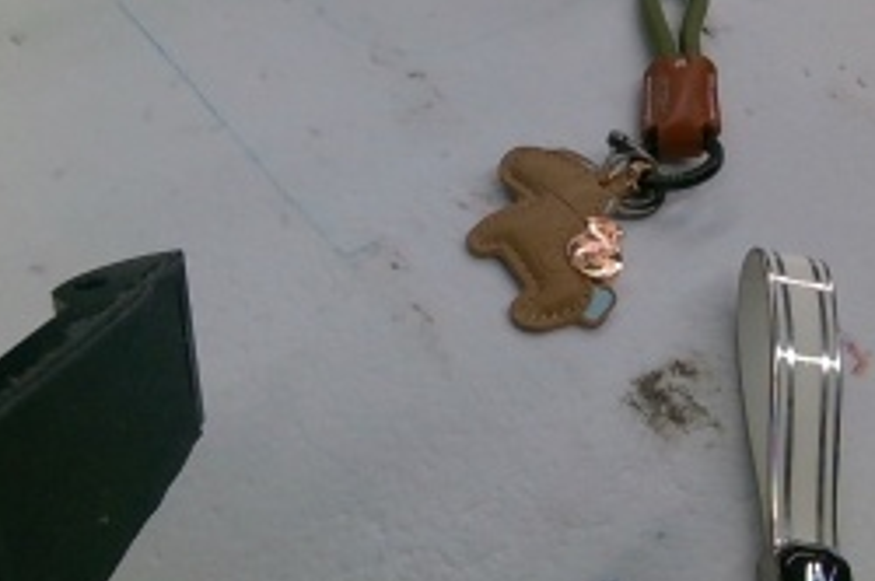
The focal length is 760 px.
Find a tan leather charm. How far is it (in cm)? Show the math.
Position in the image: (551, 236)
Edge pixels: (471, 231), (617, 249)
Apparent span = √((617 - 471)² + (249 - 231)²) = 147 px
Physical span ≈ 3.9 cm
Depth = focal length · physical span / apparent span = 760 · 3.9 / 147 = 20.2 cm
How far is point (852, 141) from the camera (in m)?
0.254
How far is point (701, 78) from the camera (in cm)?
24.0
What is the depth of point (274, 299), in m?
0.184
